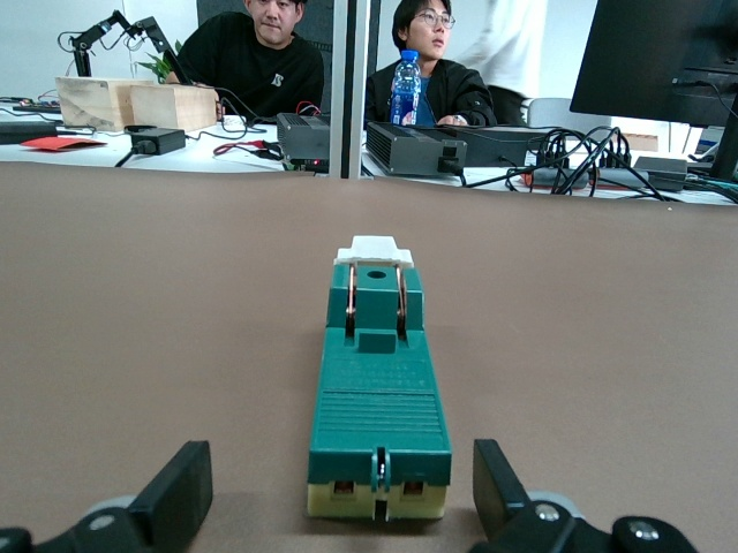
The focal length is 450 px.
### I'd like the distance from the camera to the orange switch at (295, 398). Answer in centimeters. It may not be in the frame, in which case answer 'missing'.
missing

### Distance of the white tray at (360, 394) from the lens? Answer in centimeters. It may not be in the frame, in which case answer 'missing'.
missing

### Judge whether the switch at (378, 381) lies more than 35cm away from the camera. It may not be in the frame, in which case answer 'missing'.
No.

